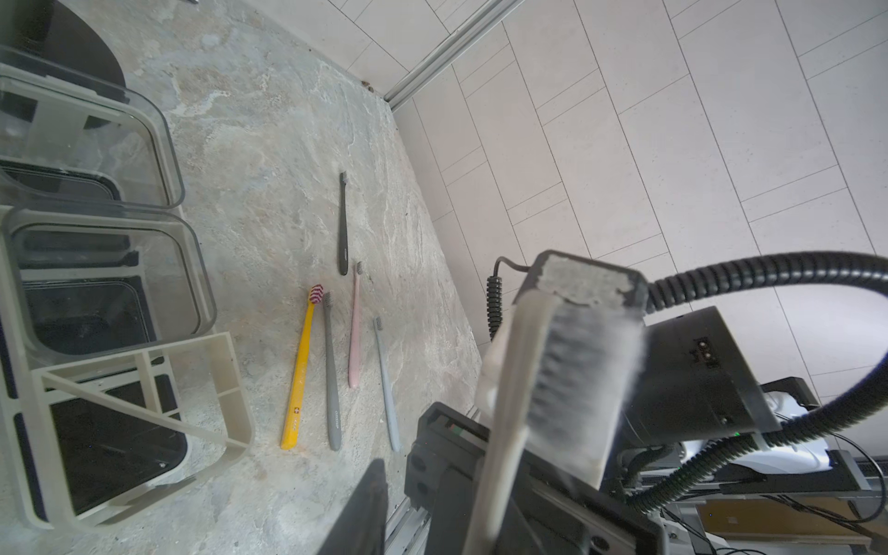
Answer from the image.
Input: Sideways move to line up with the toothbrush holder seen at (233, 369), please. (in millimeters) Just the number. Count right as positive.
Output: -122
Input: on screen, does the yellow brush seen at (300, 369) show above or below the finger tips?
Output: Above.
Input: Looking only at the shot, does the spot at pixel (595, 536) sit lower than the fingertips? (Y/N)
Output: Y.
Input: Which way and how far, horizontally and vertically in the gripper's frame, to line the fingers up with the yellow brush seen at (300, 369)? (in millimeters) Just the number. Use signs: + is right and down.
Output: -145, 140
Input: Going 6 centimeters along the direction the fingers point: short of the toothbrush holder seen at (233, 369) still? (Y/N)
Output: Y.
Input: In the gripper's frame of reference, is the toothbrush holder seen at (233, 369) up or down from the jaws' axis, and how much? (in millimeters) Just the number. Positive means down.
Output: 39
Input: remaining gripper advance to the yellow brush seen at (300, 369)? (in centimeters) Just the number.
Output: 20.8
